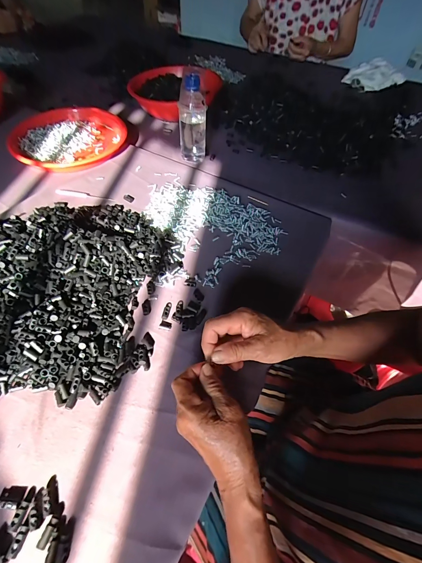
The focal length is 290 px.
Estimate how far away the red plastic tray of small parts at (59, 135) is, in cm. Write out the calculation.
Endpoints: (6, 142), (127, 137)
Physical span ≈ 27.4 cm
Span in the image = √((127 - 6)² + (142 - 137)²) = 121 px
Distance = focal length × physical span / span in the image = 290 × 27.4 / 121 = 65.7 cm
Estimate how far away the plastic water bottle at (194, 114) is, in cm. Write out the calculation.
Endpoints: (192, 67), (192, 163)
Physical span ≈ 20.1 cm
Span in the image = 163 - 67 = 96 px
Distance = focal length × physical span / span in the image = 290 × 20.1 / 96 = 60.7 cm
